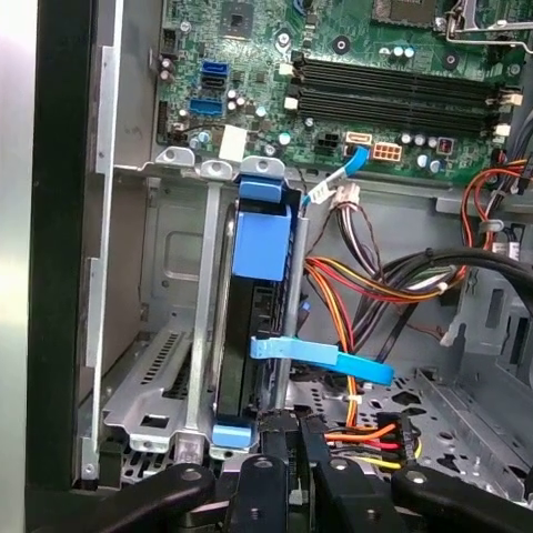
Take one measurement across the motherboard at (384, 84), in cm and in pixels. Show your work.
Actual span ≈ 23.9 cm
Opposite edges: (158, 62), (519, 98)
Span in the image = √((519 − 158)² + (98 − 62)²) = 363 px
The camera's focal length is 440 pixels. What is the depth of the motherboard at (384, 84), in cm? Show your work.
Distance from the camera = focal length × actual span / span in the image = 440 × 23.9 / 363 = 29.0 cm
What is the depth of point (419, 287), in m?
0.289
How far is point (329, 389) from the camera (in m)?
0.295
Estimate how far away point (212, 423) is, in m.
0.195
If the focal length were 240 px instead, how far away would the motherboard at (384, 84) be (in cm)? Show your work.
Distance from the camera = focal length × actual span / span in the image = 240 × 23.9 / 363 = 15.8 cm
